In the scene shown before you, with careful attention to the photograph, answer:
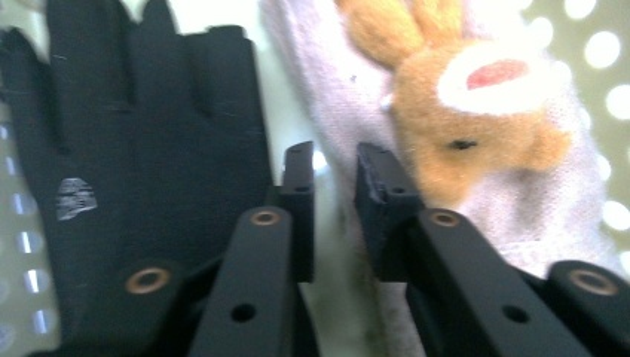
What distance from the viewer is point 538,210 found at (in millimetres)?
88

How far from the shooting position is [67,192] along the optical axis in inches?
4.40

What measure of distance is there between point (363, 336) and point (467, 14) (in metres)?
0.12

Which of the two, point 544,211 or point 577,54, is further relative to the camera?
point 577,54

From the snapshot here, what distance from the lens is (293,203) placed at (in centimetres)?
8.0

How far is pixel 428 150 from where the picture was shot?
0.267 ft

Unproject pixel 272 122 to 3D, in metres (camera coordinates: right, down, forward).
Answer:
(-0.018, -0.023, 0.135)

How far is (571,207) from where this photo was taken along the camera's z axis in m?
0.09

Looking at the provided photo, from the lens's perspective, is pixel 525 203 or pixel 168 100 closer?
pixel 525 203

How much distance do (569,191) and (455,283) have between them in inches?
2.24

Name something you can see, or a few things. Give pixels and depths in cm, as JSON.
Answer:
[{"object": "pale pinkish cloth", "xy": [327, 82], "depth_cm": 10.7}, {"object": "orange plush animal", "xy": [459, 112], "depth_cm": 7.6}, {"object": "black glove", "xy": [149, 134], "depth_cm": 11.1}]

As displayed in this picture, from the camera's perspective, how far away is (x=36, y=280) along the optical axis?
11.6 cm

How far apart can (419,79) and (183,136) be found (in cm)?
7.8

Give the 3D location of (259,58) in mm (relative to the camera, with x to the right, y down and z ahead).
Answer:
(-24, -52, 139)

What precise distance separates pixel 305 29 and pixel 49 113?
0.10 metres

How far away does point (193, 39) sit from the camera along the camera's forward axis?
4.64 inches

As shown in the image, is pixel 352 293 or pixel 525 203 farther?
pixel 352 293

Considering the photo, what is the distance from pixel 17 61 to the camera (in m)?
0.12
